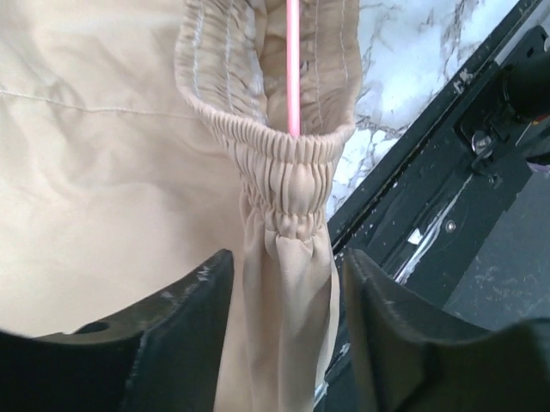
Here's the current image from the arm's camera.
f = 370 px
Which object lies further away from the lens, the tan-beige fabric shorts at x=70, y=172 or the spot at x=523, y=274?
The spot at x=523, y=274

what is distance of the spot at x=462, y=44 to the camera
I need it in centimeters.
38.7 cm

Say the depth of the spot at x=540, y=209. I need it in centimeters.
40.8 cm

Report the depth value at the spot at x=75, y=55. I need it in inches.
10.5 in

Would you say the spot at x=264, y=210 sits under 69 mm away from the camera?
No

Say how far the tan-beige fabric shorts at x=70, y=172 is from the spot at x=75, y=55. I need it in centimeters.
8.1 cm

